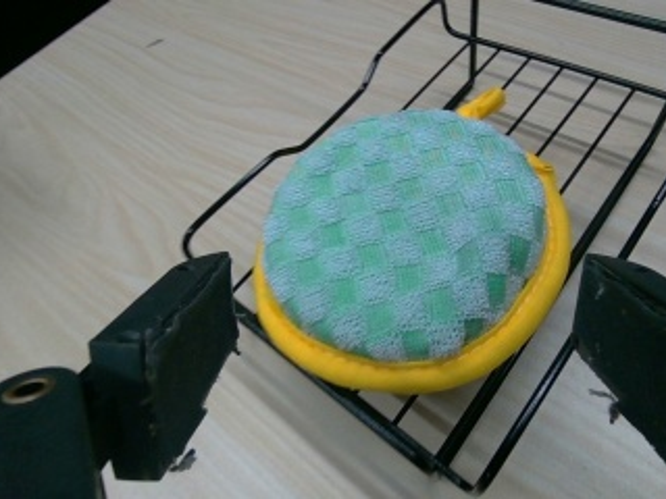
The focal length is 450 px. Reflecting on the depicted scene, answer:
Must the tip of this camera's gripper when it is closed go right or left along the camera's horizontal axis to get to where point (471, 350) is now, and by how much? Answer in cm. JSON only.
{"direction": "right", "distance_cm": 2.7}

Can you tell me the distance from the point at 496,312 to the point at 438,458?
0.234ft

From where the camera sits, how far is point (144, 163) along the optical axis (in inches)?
12.34

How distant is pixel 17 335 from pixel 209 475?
148mm

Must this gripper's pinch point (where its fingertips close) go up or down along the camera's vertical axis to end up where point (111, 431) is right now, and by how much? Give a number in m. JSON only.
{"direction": "down", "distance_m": 0.020}

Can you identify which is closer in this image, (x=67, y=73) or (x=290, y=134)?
(x=290, y=134)

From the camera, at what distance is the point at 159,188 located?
297mm

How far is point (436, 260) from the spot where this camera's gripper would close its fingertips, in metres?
0.037

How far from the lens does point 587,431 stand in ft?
0.544

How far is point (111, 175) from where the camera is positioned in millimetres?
315

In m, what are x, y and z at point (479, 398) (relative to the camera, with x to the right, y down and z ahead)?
(0.060, 0.061, 0.182)

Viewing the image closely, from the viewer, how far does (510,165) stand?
158 mm

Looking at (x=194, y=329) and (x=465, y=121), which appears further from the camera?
(x=465, y=121)

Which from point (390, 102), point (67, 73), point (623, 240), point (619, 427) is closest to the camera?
point (619, 427)

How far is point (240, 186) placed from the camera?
199 mm

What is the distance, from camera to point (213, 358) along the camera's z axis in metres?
0.086

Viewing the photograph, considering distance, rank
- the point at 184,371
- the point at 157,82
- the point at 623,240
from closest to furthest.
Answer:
the point at 184,371
the point at 623,240
the point at 157,82

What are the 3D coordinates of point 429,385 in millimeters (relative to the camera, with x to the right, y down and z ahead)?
(30, 43, 139)

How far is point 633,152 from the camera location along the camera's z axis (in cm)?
22.4

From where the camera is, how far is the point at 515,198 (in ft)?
0.490

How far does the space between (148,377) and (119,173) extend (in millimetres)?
283

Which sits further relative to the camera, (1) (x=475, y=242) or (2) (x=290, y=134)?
(2) (x=290, y=134)

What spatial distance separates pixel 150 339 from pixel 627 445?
175mm

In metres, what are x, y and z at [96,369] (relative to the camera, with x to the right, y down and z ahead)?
(-0.033, 0.017, 0.066)

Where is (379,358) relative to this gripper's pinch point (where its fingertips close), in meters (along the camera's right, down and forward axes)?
(-0.002, 0.028, 0.030)

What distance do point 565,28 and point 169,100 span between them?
0.924 feet
